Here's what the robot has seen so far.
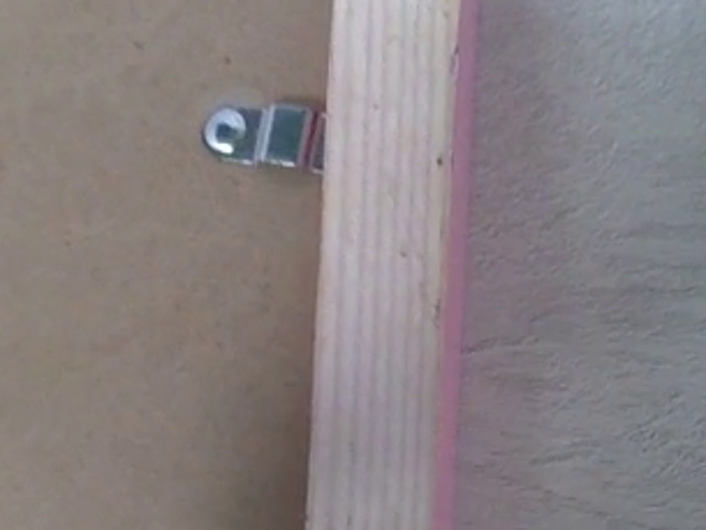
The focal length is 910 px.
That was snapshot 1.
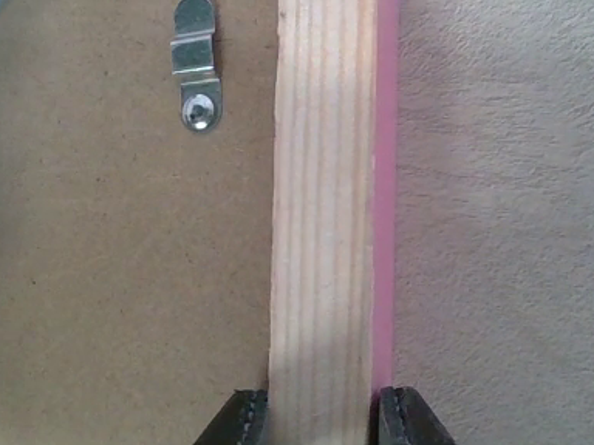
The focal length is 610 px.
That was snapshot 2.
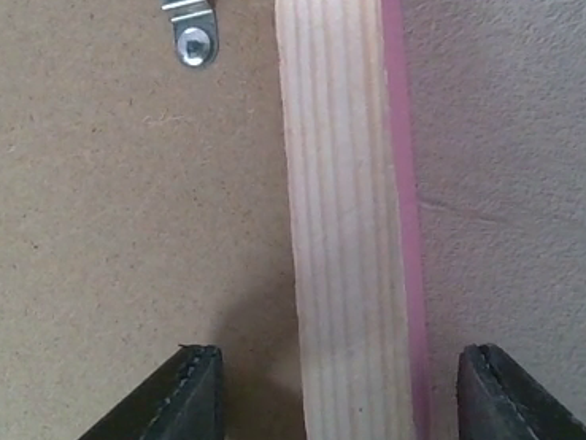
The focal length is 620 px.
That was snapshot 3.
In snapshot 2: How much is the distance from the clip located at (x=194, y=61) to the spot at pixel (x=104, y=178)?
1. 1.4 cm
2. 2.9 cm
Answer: 2.
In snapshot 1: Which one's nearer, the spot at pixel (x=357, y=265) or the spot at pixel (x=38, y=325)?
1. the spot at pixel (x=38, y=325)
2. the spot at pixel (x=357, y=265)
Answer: 2.
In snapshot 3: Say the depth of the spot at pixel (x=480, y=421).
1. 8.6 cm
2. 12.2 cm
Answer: 1.
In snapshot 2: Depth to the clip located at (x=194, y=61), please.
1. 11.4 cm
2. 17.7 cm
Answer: 1.
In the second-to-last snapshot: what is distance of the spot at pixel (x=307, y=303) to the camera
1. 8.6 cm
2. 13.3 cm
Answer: 1.
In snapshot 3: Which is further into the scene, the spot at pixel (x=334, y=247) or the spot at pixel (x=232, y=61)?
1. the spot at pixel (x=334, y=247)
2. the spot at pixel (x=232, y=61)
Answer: 2.
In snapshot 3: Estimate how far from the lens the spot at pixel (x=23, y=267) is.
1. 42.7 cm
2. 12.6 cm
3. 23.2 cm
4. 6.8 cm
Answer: 2.
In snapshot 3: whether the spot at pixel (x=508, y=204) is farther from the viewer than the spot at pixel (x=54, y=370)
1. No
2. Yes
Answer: 1.
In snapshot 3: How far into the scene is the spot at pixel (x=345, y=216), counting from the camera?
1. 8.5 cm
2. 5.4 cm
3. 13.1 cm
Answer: 1.
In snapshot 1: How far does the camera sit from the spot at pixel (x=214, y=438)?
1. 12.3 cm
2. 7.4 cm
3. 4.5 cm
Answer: 1.
